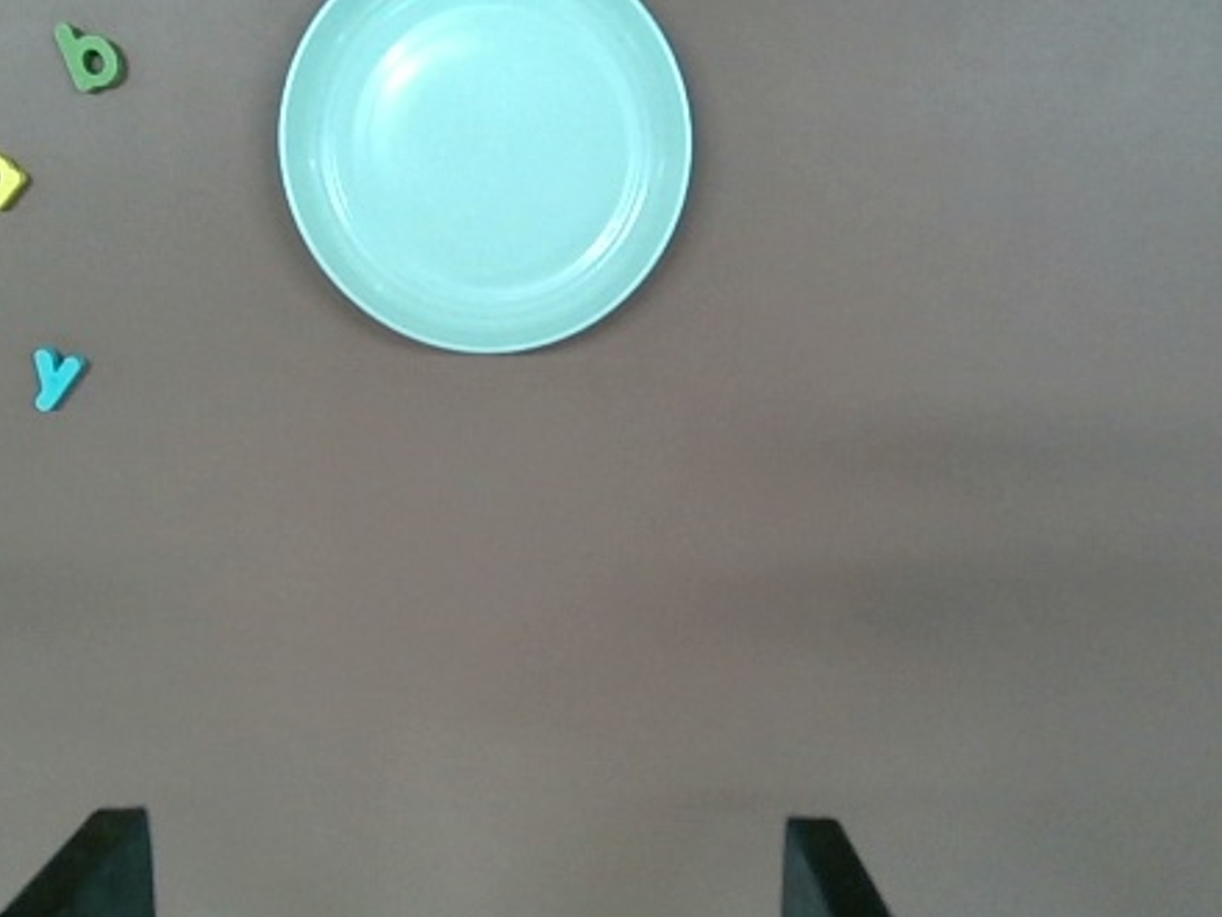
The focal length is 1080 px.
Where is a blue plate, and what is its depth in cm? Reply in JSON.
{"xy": [481, 98], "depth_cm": 52.9}
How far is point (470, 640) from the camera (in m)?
0.610
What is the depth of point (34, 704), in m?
0.616
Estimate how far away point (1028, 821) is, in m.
0.647
